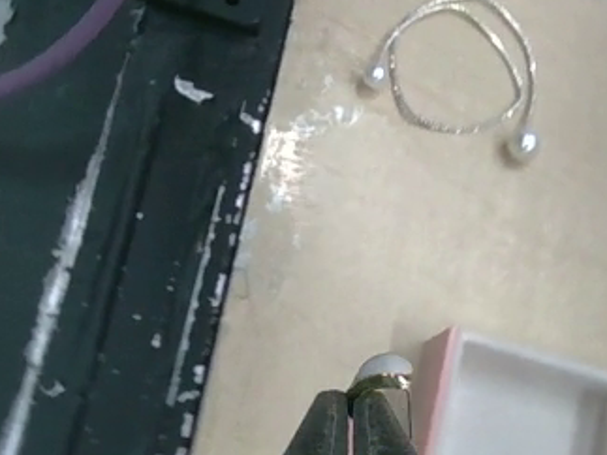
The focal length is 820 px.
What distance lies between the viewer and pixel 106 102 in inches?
13.50

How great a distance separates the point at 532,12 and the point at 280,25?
13.0 cm

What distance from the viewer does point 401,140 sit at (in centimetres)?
37.5

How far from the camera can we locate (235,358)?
328 mm

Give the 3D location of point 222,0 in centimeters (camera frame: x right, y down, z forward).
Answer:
(-3.4, -9.5, 36.5)

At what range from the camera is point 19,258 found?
0.316m

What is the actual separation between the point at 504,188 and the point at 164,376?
17.7 cm

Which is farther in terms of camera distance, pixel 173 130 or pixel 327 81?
pixel 327 81

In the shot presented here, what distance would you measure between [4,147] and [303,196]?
0.120 metres

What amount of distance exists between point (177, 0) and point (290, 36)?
0.169 feet

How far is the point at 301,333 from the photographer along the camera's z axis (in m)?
0.337

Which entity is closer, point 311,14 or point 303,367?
point 303,367

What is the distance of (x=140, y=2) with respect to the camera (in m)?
0.359

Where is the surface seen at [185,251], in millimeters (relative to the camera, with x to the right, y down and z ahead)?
(-47, 10, 334)

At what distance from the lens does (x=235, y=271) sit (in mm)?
339

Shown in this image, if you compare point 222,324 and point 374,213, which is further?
point 374,213

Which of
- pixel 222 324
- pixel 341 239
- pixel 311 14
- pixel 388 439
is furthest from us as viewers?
pixel 311 14

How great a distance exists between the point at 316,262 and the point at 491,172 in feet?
0.317

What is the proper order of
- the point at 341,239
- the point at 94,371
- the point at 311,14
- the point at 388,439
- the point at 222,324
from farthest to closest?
the point at 311,14 > the point at 341,239 > the point at 222,324 > the point at 94,371 > the point at 388,439

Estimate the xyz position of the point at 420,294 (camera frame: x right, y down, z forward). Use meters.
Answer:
(0.051, 0.029, 0.354)

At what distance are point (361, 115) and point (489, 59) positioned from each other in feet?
0.244

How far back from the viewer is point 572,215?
38.2 centimetres

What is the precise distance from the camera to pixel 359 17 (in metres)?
0.389
